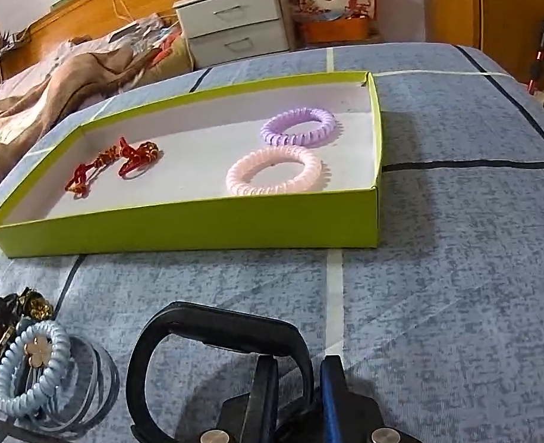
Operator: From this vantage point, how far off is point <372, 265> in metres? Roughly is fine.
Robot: 0.15
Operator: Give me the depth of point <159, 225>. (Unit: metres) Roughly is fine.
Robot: 0.18
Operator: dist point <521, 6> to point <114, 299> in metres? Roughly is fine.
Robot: 1.14
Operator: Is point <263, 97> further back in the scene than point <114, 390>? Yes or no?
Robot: yes
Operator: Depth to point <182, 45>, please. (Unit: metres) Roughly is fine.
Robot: 1.32
